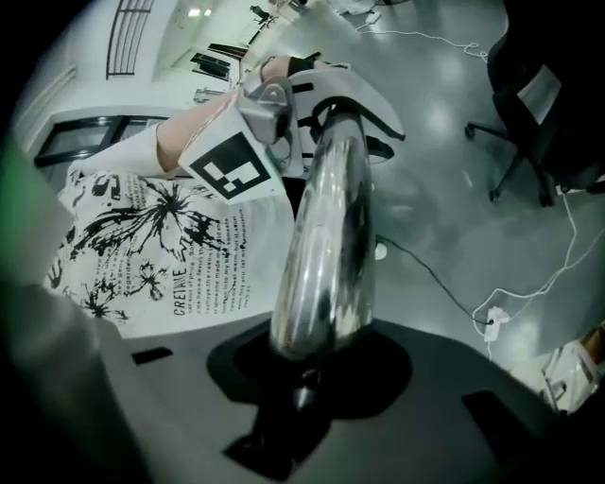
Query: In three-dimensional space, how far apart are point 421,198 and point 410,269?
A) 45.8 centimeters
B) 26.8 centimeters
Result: A)
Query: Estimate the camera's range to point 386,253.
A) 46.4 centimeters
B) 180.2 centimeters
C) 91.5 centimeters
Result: C)
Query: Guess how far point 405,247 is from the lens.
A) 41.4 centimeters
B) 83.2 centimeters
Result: B)
